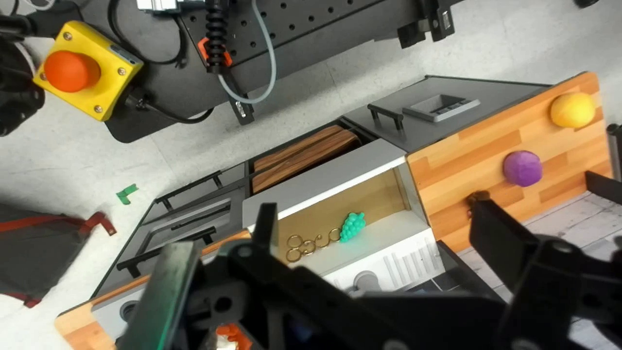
The z-distance from the camera to the point at [3, 101] is 358 millimetres.
The vector from the point at [3, 101] to the point at [574, 224] has a length of 844 millimetres.
The point at [85, 269] is at a depth of 1234 millimetres.
Between the point at [49, 272] and the point at [219, 276], the greater distance from the camera belongs to the point at [49, 272].
The point at [586, 97] sits 603 millimetres from the camera.
